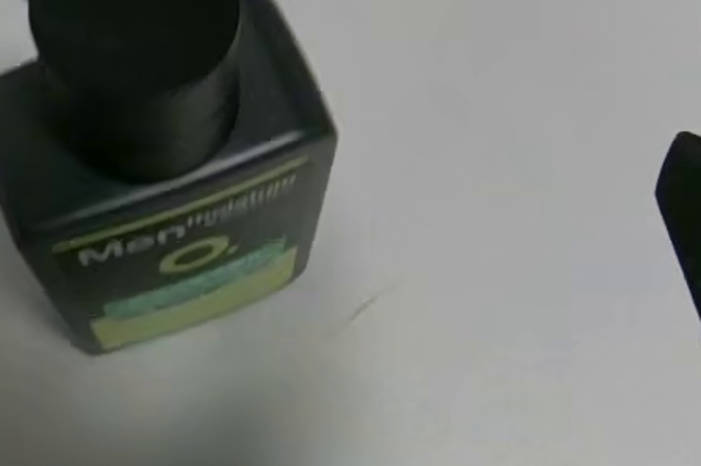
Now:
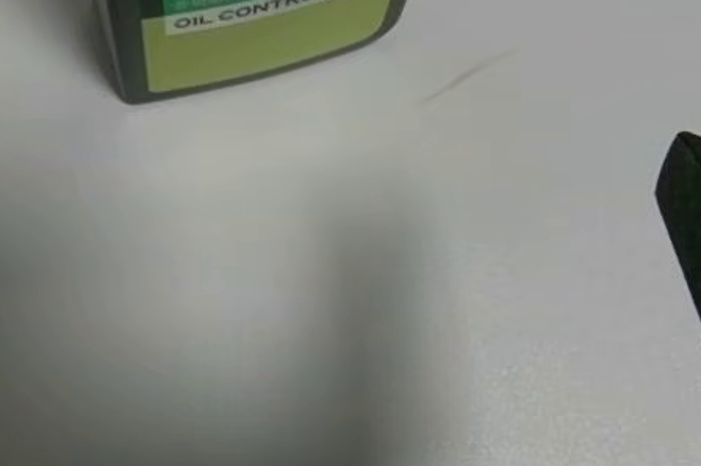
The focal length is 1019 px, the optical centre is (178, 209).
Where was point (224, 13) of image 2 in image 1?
[156, 306]
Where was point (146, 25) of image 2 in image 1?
[94, 323]
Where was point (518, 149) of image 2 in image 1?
[412, 368]
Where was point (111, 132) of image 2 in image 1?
[76, 381]
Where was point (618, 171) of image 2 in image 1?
[495, 380]
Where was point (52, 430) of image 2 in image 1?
out of view
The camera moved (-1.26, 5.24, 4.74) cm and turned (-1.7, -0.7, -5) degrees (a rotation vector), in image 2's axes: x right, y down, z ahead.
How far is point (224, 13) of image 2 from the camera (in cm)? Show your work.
Match in image 1: (156, 306)
Lens distortion: small
With the camera's turn undone = (156, 306) rotated by (1.7, 0.7, 5) degrees = (161, 274)
Disparity in y = 274 - 13 = 261 px
Pixels from centre = 274 - 209 = 65 px
Depth = (focal length * move down - pixels from centre * move ahead) / disparity = (1019 * 5.24 - 65 * 4.74) / 261 = (5339.56 - 308.1) / 261 = 5031.46 / 261 = 19.3 cm
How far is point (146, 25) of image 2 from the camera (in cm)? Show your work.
Match in image 1: (94, 323)
Lens distortion: small
With the camera's turn undone = (94, 323) rotated by (1.7, 0.7, 5) degrees = (98, 285)
Disparity in y = 285 - 25 = 260 px
Pixels from centre = 285 - 209 = 76 px
Depth = (focal length * move down - pixels from centre * move ahead) / disparity = (1019 * 5.24 - 76 * 4.74) / 260 = (5339.56 - 360.24) / 260 = 4979.32 / 260 = 19.2 cm
